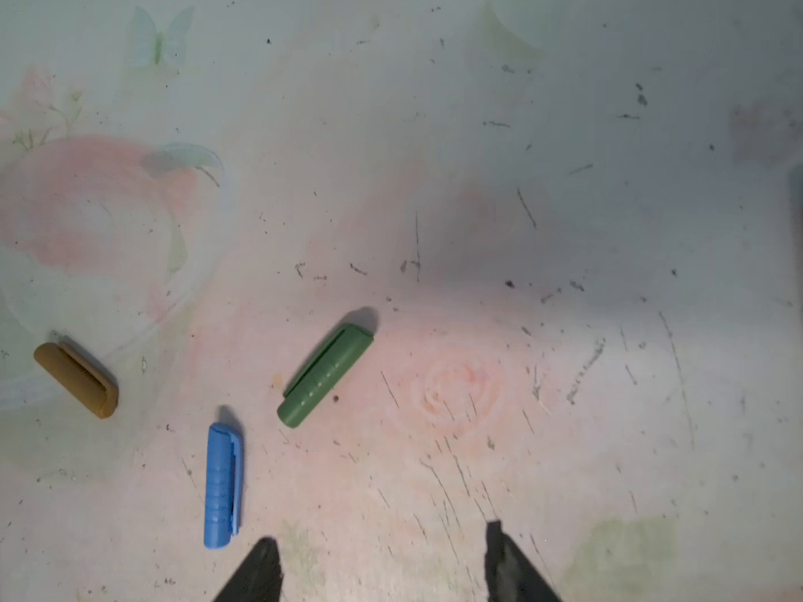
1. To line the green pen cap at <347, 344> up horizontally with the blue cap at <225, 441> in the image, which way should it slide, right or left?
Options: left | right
left
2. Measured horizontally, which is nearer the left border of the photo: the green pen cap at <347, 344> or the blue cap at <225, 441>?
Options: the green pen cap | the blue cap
the blue cap
